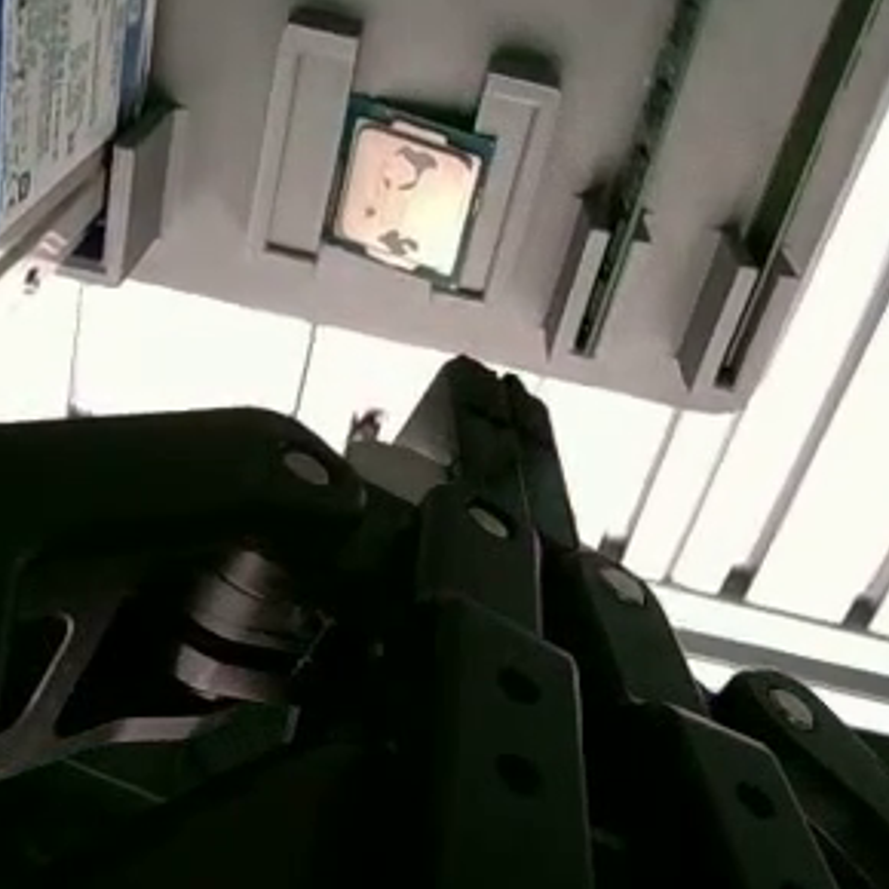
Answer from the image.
So the gripper opens to 6.3 centimetres. Is the small chip narrow enough for it?
A: Yes B: No
A
Is the grey holder block located at (320, 44) less than 4.1 centimetres wide?
A: No B: Yes
B
With the grey holder block located at (320, 44) as the reference, is the small chip down or up on screen?
A: up B: down
B
